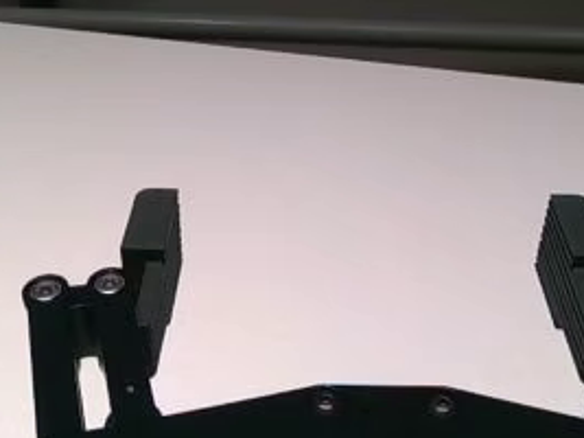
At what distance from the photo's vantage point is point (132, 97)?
430mm

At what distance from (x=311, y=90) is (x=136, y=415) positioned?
1.049 feet

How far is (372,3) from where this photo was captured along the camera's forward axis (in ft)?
3.09

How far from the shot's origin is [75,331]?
145 mm

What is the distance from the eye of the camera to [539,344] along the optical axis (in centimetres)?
29.7

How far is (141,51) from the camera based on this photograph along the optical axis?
469 mm

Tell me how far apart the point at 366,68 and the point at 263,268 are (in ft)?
0.54

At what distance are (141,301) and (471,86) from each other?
1.055 ft

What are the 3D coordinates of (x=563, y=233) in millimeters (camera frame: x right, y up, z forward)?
(50, -2, 159)

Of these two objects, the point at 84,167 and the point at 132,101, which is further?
the point at 132,101

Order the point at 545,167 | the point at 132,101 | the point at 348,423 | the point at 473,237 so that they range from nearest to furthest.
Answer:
the point at 348,423 < the point at 473,237 < the point at 545,167 < the point at 132,101

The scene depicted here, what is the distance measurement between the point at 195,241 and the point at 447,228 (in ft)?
0.33

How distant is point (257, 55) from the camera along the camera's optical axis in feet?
1.52

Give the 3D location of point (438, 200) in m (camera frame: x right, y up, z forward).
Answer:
(0.061, 0.008, 0.360)

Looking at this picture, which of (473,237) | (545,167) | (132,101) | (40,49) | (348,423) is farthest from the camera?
(40,49)

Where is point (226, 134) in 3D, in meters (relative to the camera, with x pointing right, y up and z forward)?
(-0.030, 0.040, 0.401)

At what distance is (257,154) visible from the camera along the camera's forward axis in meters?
0.39

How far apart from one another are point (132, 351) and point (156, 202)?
3.7 centimetres

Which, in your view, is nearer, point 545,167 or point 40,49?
point 545,167

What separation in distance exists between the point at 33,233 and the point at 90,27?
467mm

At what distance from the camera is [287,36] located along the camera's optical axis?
30.40 inches

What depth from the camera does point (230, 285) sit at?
32.2 centimetres

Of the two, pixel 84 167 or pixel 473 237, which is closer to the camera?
pixel 473 237
